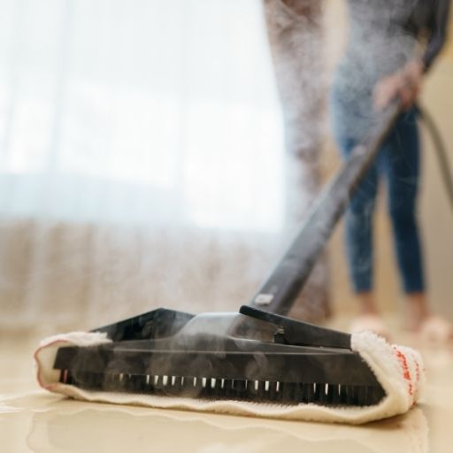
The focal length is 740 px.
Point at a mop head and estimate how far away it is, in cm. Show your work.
Pixel: (364, 343)
Edges: (37, 378), (419, 388)
Size in the image = sqrt((419 - 37)^2 + (388 - 378)^2) = 382 px
True size ≈ 31.0 cm
Depth = focal length * true size / size in the image = 740 * 31.0 / 382 = 60.1 cm
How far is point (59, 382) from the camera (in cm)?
66.5
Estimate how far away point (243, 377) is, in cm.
61.9
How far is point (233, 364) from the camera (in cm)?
62.0
